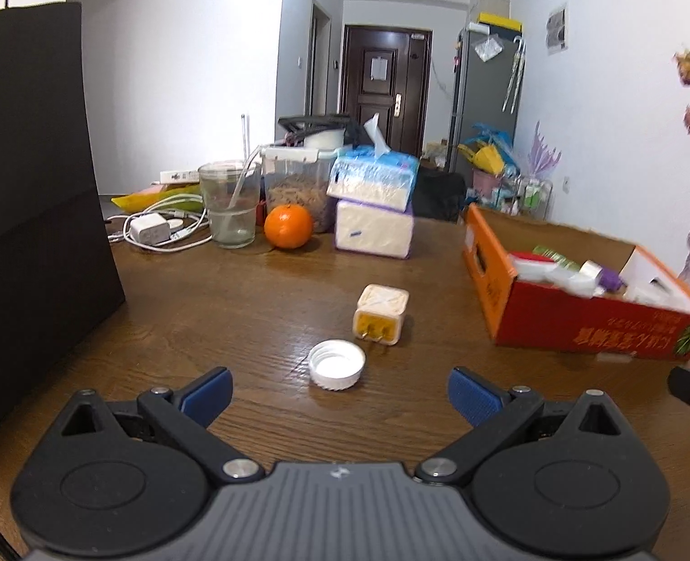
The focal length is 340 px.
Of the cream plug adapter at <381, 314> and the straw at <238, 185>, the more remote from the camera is the straw.
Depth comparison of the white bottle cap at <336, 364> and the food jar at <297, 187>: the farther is the food jar.
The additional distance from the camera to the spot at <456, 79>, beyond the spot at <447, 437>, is 2313 millimeters.
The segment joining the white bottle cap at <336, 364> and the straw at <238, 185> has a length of 278 millimeters.
